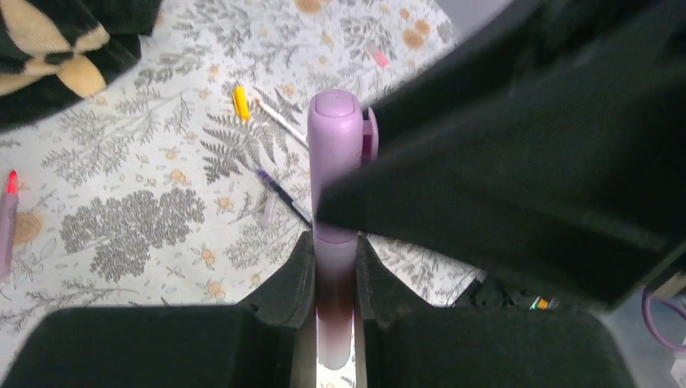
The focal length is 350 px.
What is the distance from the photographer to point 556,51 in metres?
0.098

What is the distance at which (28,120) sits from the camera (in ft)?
1.132

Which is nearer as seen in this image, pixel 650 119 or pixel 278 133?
pixel 650 119

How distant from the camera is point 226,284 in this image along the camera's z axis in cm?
36.8

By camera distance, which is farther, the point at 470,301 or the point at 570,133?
the point at 470,301

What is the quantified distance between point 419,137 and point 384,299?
3.9 cm

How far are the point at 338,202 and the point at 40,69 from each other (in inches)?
15.10

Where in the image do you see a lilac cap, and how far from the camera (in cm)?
(336, 137), 8.3 cm

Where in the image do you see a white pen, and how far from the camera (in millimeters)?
[279,120], 444 millimeters

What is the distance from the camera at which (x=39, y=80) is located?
0.336 m

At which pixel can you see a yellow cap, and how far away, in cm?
(240, 102), 42.9 cm

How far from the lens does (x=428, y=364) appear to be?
0.033 metres

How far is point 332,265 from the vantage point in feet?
0.357

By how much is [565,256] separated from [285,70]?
17.72 inches

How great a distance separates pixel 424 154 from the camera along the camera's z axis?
77 mm

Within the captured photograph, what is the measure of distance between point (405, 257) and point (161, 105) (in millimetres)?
349

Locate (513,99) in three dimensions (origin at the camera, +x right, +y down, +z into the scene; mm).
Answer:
(36, -21, 73)

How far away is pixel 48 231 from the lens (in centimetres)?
32.9

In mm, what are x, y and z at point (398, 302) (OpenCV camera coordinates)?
(12, 24, 80)

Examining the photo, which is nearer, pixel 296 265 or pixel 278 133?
pixel 296 265
